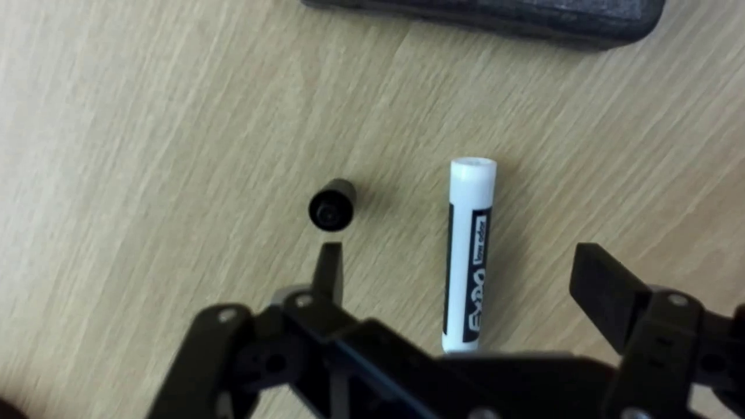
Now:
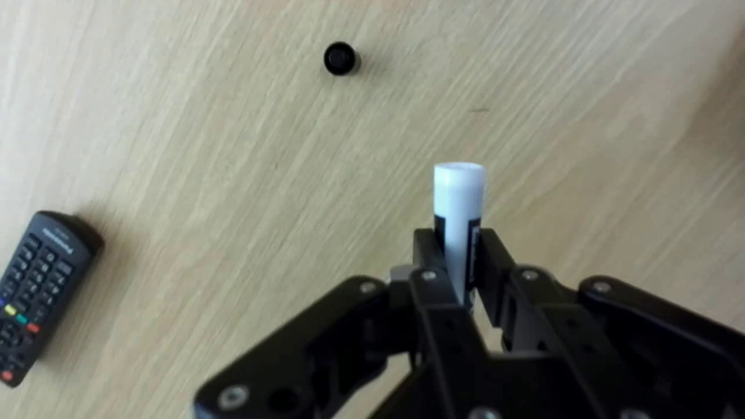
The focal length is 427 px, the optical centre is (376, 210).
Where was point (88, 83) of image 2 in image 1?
out of view
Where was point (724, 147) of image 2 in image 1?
out of view
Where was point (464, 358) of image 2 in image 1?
on the gripper
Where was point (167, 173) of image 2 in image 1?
[103, 334]
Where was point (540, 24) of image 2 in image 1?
[592, 145]
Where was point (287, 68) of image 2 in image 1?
[254, 204]
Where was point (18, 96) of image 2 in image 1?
out of view
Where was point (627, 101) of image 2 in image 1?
[702, 235]
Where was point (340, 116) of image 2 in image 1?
hidden
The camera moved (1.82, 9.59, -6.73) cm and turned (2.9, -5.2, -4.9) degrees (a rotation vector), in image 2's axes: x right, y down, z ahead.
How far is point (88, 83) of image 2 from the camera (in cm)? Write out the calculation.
In image 1: out of view, so can't triangulate
Depth ≈ 30.8 cm
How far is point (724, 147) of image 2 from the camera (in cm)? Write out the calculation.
In image 1: out of view, so can't triangulate
Depth ≈ 24.1 cm
